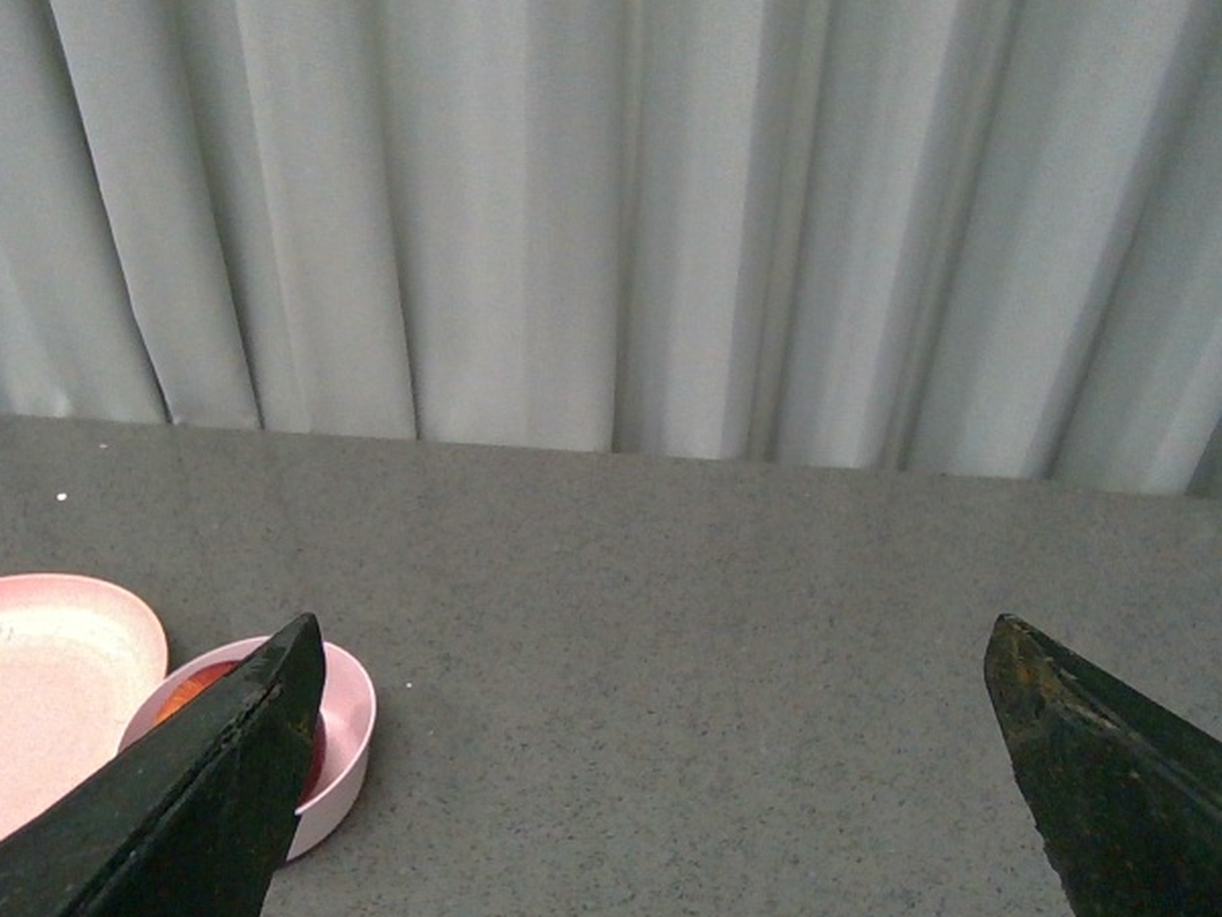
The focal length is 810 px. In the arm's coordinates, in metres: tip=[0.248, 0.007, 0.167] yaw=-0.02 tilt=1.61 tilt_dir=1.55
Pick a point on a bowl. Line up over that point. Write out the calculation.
Bowl: pixel (348, 706)
Where the gripper would land: below the image
Error right in the image ≈ -0.132 m
Error up in the image ≈ 0.237 m
Image right, in the arm's axes = (cos(yaw), sin(yaw)) = (cos(-0.02), sin(-0.02)) = (1.000, -0.020)
Image up, in the arm's axes = (-sin(yaw), cos(yaw)) = (0.020, 1.000)
Move = error right × image right + error up × image up = -0.132 × (1.000, -0.020) + 0.237 × (0.020, 1.000) = (-0.127, 0.240) m
Target = tip + move = (0.248, 0.007) + (-0.127, 0.240) = (0.121, 0.247) m
Length of the move = √((-0.127)² + 0.240²) = 0.272 m
Already lined up (within 0.02 m)? 0.272 ≥ 0.02, so no
